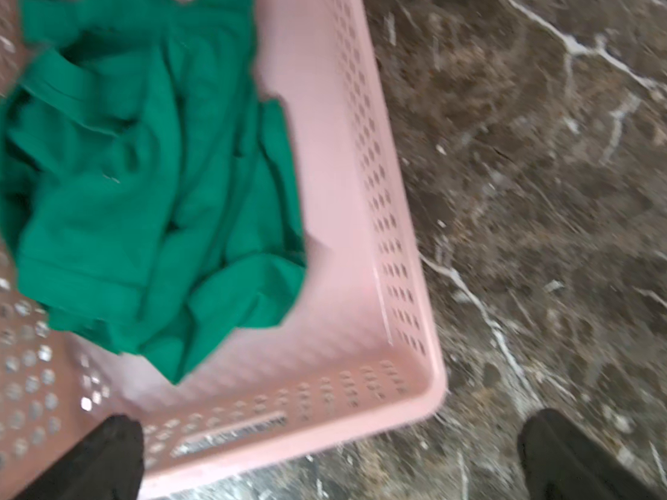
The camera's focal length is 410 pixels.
the cloth at x=138, y=185 left or right of hand:
left
the cloth at x=138, y=185 depth value:
25.6 cm
the pink basket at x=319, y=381 along-axis offset from the fingertips:
14.1 cm
the pink basket side relative to gripper (left/right):
left
